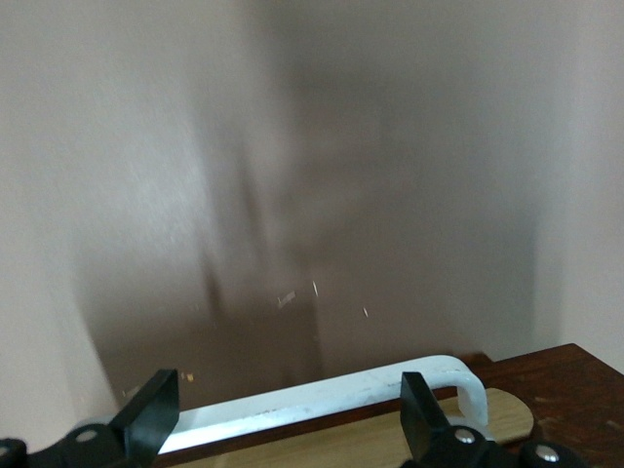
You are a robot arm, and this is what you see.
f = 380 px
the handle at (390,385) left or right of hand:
right
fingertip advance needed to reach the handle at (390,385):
5 millimeters
